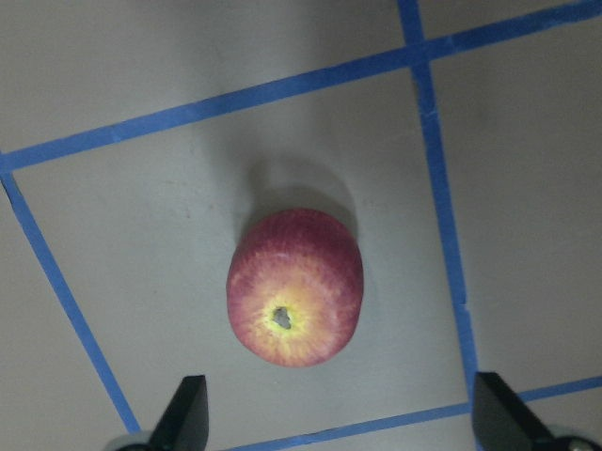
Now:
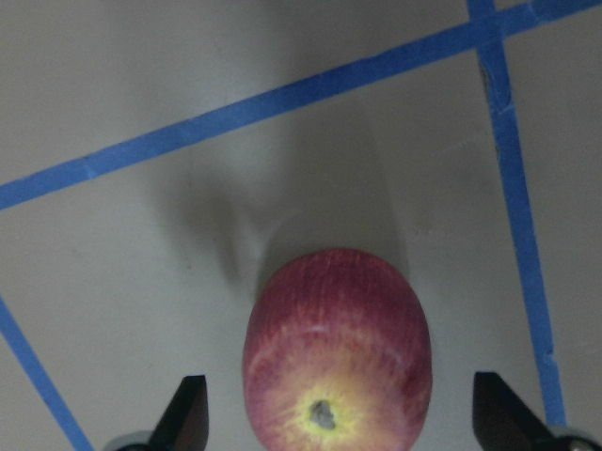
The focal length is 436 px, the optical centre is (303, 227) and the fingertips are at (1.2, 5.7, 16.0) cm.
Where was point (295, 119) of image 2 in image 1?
[274, 109]
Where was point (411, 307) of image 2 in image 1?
[350, 249]
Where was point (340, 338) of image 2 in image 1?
[295, 261]
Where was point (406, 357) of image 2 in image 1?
[341, 279]
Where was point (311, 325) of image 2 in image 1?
[276, 252]
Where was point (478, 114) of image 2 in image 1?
[410, 115]
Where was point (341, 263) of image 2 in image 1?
[302, 216]
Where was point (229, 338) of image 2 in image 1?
[216, 273]
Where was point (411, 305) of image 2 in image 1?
[350, 248]
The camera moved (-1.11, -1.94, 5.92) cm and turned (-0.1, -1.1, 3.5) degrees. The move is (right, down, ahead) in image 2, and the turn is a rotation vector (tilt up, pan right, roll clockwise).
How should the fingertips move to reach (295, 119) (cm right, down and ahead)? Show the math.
In image 1: (274, 109)
Lens distortion: small
With the camera's turn undone = (274, 109) rotated by (0.1, 1.1, -3.5) degrees = (275, 110)
Shift in x = 275 - 295 = -20 px
Pixels from centre = 275 - 303 = -28 px
Depth = (focal length * move right - pixels from centre * move ahead) / shift = (436 * (-1.11) - (-28) * 5.92) / (-20) = (-483.96 - (-165.76)) / (-20) = -318.2 / (-20) = 15.9 cm
Right of the camera = (x - centre x) * depth / focal length = (295 - 303) * 15.9 / 436 = -0.3 cm
Down from the camera = (y - centre y) * depth / focal length = (119 - 227) * 15.9 / 436 = -3.9 cm
Offset = (right, down, depth) - fingertips = (-0.3, -3.9, 15.9) - (1.2, 5.7, 16.0) = (-1.5, -9.6, -0.1) cm
Between the fingers? no
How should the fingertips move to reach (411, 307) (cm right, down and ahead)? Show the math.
In image 1: (350, 249)
Lens distortion: small
With the camera's turn undone = (350, 249) rotated by (0.1, 1.1, -3.5) degrees = (360, 245)
Shift in y = 245 - 307 = -62 px
Pixels from centre = 245 - 227 = 18 px
Depth = (focal length * move down - pixels from centre * move ahead) / shift = (436 * (-1.94) - 18 * 5.92) / (-62) = (-845.84 - 106.56) / (-62) = -952.4 / (-62) = 15.4 cm
Right of the camera = (x - centre x) * depth / focal length = (411 - 303) * 15.4 / 436 = 3.8 cm
Down from the camera = (y - centre y) * depth / focal length = (307 - 227) * 15.4 / 436 = 2.8 cm
Offset = (right, down, depth) - fingertips = (3.8, 2.8, 15.4) - (1.2, 5.7, 16.0) = (2.6, -2.9, -0.6) cm
Between the fingers? no
